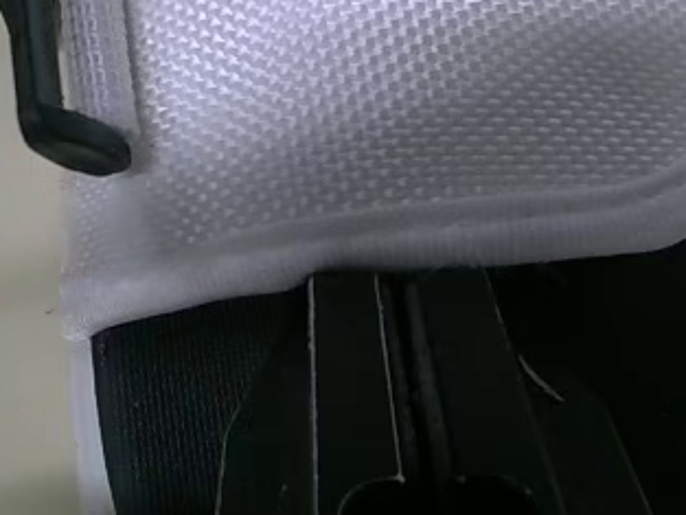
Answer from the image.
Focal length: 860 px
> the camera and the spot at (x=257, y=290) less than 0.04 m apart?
no
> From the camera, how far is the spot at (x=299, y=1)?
That's 0.089 m.
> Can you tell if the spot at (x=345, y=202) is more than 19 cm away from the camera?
no
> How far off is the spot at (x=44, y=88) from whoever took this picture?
Its depth is about 0.079 m.
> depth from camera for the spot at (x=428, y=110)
I'd say 0.085 m.
